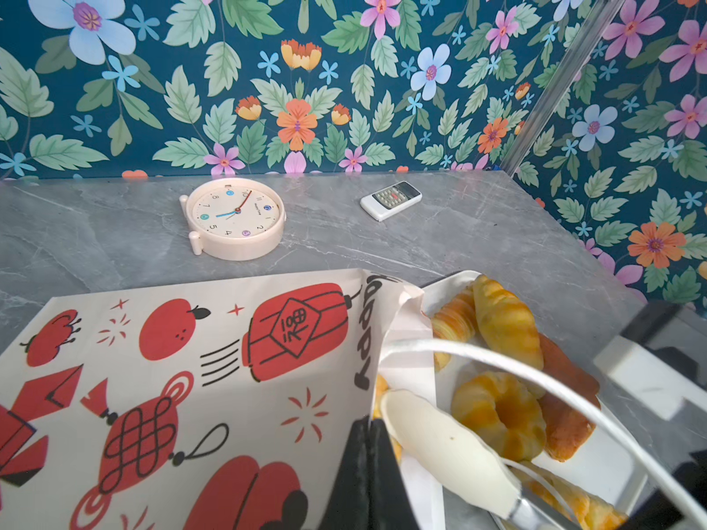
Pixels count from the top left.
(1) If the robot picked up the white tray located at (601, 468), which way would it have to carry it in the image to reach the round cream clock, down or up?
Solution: up
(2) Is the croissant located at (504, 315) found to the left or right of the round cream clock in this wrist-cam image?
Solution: right
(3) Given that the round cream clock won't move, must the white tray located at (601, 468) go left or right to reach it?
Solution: left
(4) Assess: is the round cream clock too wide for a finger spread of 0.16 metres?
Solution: no
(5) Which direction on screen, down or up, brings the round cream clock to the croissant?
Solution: down
